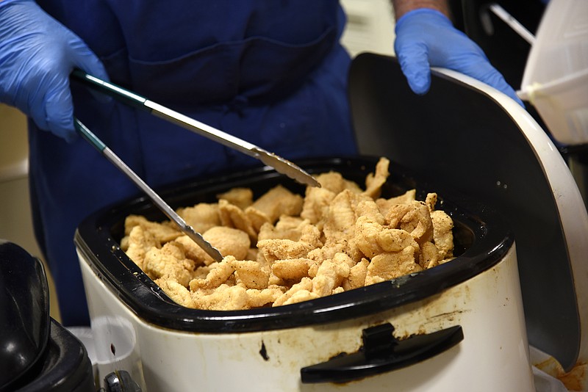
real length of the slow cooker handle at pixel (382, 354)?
Approx. 139 millimetres.

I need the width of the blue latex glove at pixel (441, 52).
Approx. 89 millimetres.

